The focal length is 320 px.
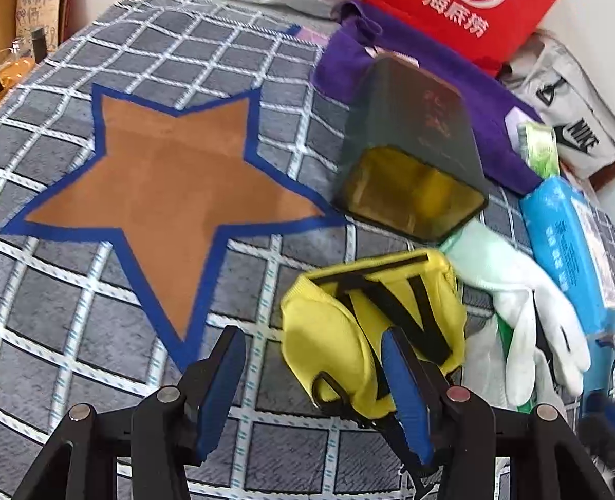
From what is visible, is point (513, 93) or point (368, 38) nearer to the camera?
point (368, 38)

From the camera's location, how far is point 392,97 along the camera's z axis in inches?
6.42

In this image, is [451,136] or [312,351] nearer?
[312,351]

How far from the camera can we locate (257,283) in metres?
0.151

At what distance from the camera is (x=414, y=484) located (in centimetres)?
12.8

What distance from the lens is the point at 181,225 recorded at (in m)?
0.151

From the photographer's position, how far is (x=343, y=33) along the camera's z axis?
0.748 ft

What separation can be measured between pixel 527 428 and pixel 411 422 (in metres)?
0.034

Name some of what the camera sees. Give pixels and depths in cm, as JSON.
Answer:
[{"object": "yellow pouch", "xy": [370, 322], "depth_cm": 14.4}, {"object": "dark box", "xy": [412, 173], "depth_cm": 15.2}]

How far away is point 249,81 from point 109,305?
18.8cm

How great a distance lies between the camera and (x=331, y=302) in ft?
0.419

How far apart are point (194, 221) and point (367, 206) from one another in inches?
3.84

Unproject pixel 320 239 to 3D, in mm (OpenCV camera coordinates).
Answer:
(7, -6, 177)

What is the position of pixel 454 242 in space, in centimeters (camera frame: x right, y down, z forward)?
(9.5, -0.5, 18.9)

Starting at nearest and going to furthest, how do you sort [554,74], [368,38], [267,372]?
[267,372]
[368,38]
[554,74]

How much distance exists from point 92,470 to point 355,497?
0.124 meters

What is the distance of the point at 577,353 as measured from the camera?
0.171 metres

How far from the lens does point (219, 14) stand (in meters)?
0.254
